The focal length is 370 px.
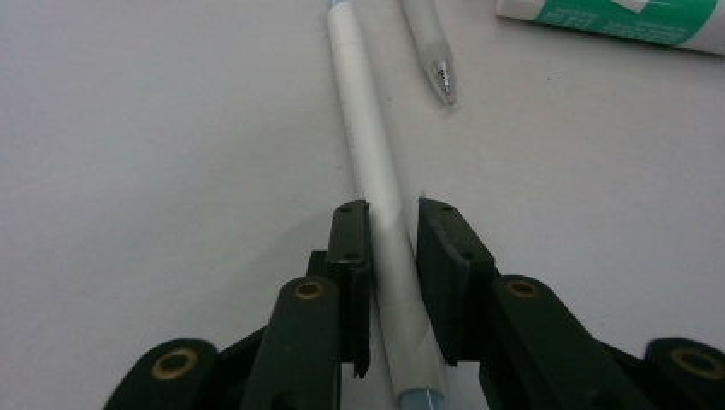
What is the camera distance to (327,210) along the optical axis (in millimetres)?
117

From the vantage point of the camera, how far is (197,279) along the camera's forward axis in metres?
0.106

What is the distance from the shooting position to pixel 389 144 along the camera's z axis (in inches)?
4.89

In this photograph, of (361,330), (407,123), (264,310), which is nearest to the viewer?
(361,330)

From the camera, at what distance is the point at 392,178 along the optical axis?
111mm

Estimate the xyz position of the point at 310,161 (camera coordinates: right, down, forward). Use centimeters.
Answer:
(-1.7, -1.4, 12.4)

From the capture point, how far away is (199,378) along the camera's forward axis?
0.171 ft

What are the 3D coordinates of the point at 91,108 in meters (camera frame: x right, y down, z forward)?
(-0.095, -0.034, 0.130)

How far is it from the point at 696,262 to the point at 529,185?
55 millimetres

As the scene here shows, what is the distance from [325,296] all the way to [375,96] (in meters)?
0.087

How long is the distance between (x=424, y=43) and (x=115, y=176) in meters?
0.117

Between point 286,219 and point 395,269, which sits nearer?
point 395,269

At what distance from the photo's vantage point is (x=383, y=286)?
8.8 cm

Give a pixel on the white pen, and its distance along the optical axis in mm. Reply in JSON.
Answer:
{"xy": [368, 161], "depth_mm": 118}

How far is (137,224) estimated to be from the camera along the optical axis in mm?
112

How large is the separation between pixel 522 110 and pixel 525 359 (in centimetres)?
10.7

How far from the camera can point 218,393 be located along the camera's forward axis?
0.056 metres

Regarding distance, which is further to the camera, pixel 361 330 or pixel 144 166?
pixel 144 166
